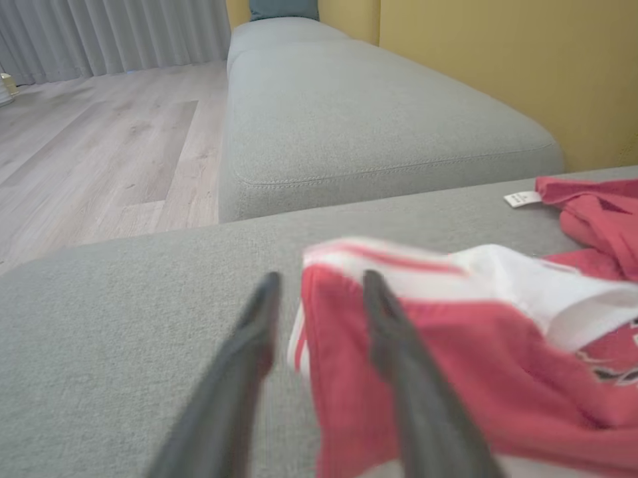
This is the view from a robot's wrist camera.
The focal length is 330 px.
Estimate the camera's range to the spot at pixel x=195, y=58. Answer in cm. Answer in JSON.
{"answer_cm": 306.1}
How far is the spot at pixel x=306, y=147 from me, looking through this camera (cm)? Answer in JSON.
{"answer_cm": 48.1}
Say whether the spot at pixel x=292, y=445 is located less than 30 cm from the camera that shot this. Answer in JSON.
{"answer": true}
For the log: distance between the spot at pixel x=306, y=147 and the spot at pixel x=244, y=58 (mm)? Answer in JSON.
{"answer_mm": 827}
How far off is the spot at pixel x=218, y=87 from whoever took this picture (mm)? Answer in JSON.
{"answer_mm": 2282}
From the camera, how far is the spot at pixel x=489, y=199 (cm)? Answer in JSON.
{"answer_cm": 30.6}
